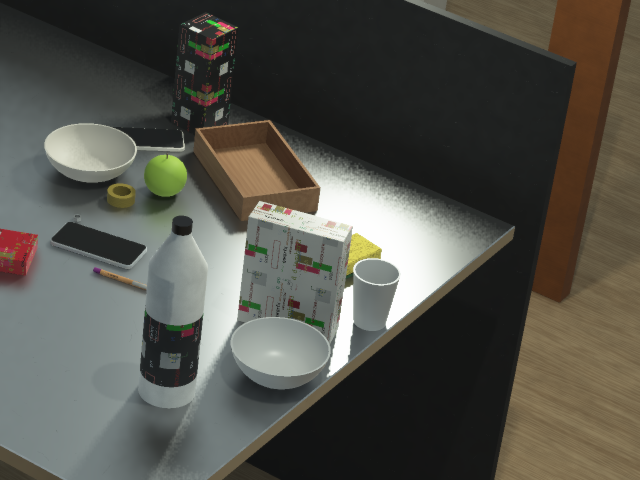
Is the phone at (155, 139) less than 200 centimetres away from where the picture was taken? (yes/no)
No

Next: point (101, 477) or point (155, 87), which is closer to the camera?
Point (101, 477)

Looking at this photo, what's the depth of point (471, 38)? Roughly is fine. Spell it out.
Three hundred ninety-seven centimetres

Has the box at (204, 73) got more than 300 centimetres of space between it and the camera? (yes/no)
Yes

How far away from the viewer does the bottle at (173, 319) sit? Roughly is fine. Spell it out.
Three hundred thirty-three centimetres

How far does point (289, 362) lie from the point of view of this shot? Roughly is fine. Spell it out.
Three hundred fifty-five centimetres

depth from camera for point (27, 252)
Roughly is fine. Spell it out.
Three hundred sixty-eight centimetres

